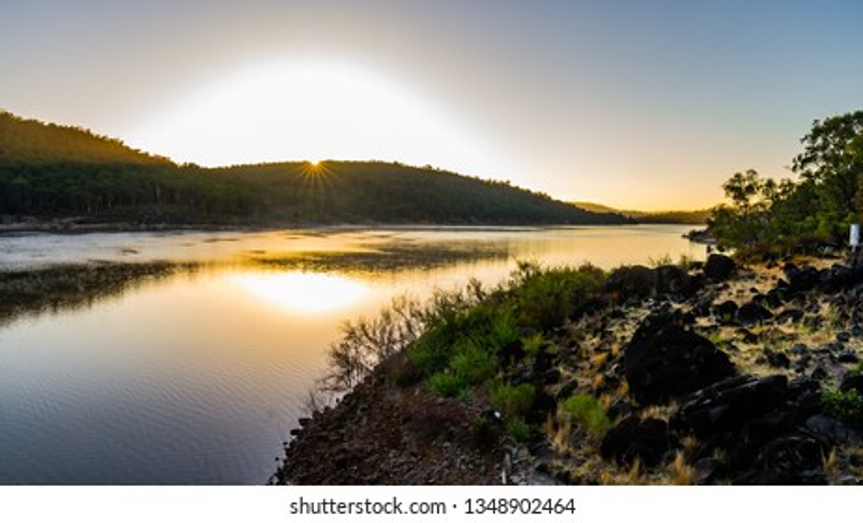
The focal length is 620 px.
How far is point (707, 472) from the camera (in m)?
5.828
